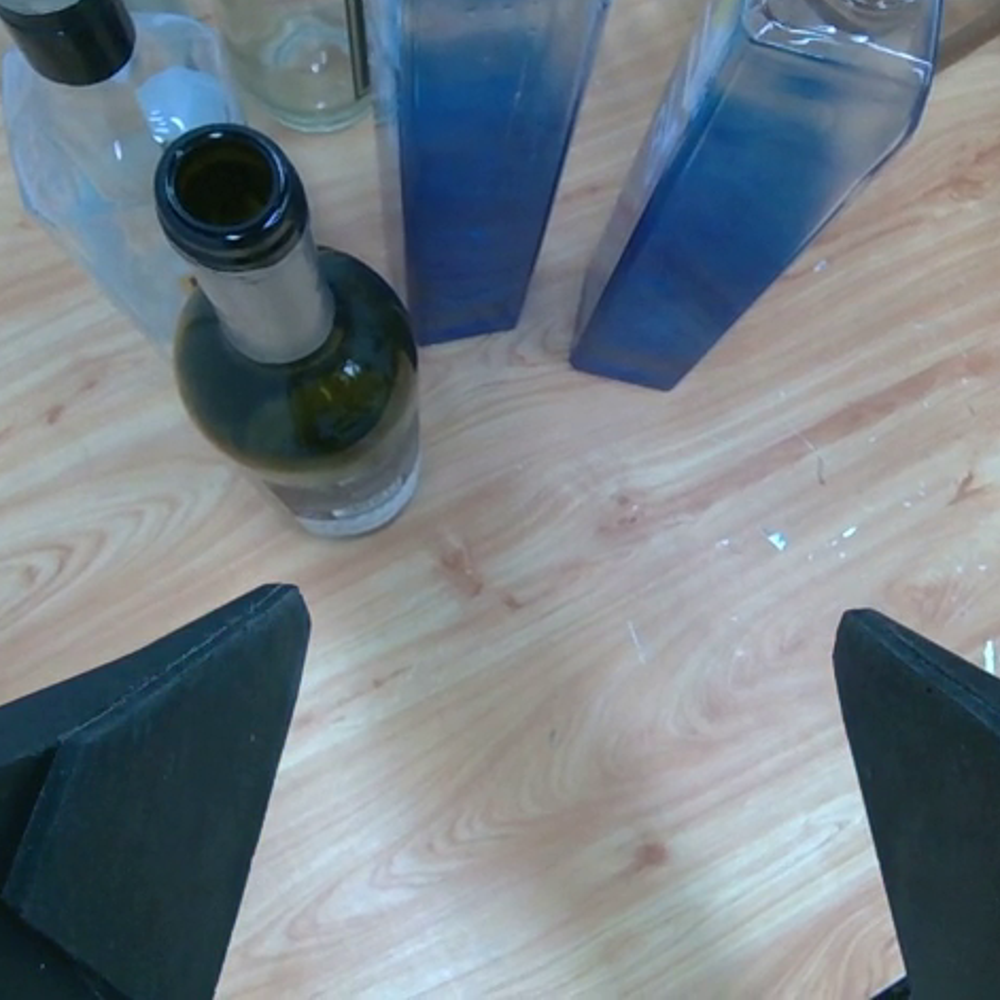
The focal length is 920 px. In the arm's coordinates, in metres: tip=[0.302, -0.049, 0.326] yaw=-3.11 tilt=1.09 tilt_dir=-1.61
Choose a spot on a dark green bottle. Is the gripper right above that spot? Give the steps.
Dark green bottle: at (294, 372)
Spot straight below the gripper: (486, 670)
Offset right in the image ≈ -0.064 m
Offset up in the image ≈ 0.072 m
Image right, in the arm's axes = (cos(yaw), sin(yaw)) = (cos(-3.11), sin(-3.11)) = (-1.000, -0.032)
Image up, in the arm's axes = (-sin(yaw), cos(yaw)) = (0.032, -1.000)
Move = offset right × image right + offset up × image up = -0.064 × (-1.000, -0.032) + 0.072 × (0.032, -1.000) = (0.066, -0.070) m
Target = tip + move = (0.302, -0.049) + (0.066, -0.070) = (0.368, -0.119) m
Distance to move = √(0.066² + (-0.070)²) = 0.096 m
Lined up (within 0.02 m)? 0.096 ≥ 0.02, so no
